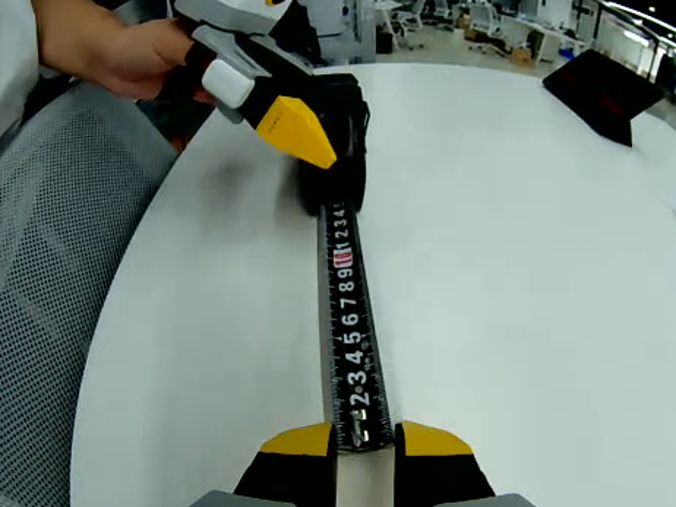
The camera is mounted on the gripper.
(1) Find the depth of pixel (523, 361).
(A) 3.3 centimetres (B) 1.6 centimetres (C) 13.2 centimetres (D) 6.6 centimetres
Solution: C
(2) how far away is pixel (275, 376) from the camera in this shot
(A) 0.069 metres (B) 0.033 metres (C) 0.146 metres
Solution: C
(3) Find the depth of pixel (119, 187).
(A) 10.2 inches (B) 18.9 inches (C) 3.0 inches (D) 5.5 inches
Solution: A
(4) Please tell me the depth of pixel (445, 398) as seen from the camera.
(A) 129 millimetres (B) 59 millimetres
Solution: A
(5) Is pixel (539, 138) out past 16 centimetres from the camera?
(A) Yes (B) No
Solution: A
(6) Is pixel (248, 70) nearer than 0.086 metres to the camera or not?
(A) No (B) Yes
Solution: A
